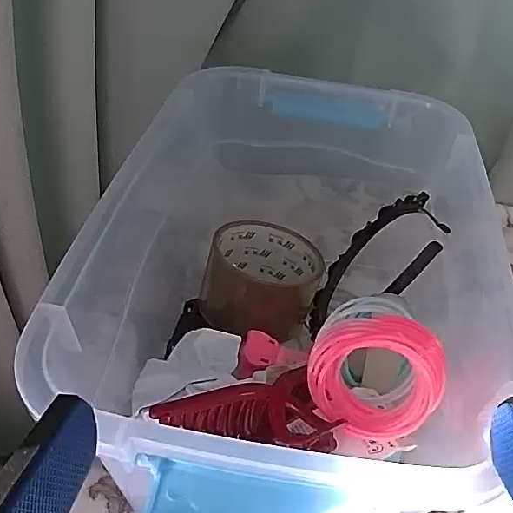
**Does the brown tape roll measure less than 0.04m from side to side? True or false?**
False.

